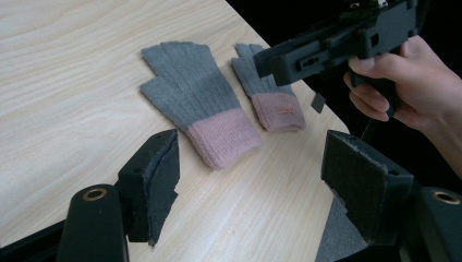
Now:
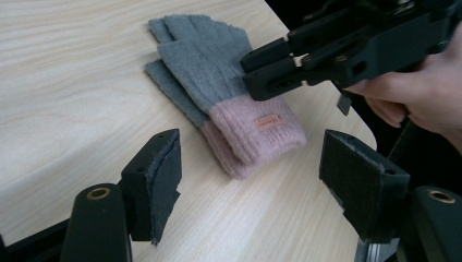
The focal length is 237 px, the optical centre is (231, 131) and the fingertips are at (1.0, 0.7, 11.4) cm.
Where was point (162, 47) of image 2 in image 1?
[153, 70]
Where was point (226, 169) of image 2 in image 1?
[207, 163]
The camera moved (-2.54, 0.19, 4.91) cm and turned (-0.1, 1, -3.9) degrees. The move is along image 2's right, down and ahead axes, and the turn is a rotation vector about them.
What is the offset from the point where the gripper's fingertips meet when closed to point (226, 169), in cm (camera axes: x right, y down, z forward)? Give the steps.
In image 1: (207, 163)
Lens distortion: small
With the camera's turn undone = (207, 163) rotated by (0.1, -1, 3.9) degrees = (201, 161)
Parallax in x = 201 - 226 = -25 px
Pixels from centre = 201 - 231 = -30 px
Depth = (focal length · move right - pixels from centre · move ahead) / parallax = (237 · (-2.54) - (-30) · 4.91) / (-25) = (-601.98 - (-147.3)) / (-25) = -454.68 / (-25) = 18.2 cm
Right of the camera = (x - centre x) · depth / focal length = (226 - 231) · 18.2 / 237 = -0.4 cm
Down from the camera = (y - centre y) · depth / focal length = (169 - 131) · 18.2 / 237 = 2.9 cm
From the fingertips = (right, down, depth) - fingertips = (-0.4, 2.9, 18.2) - (1.0, 0.7, 11.4) = (-1.4, 2.2, 6.8) cm
Would closing now pinch that exact spot? no
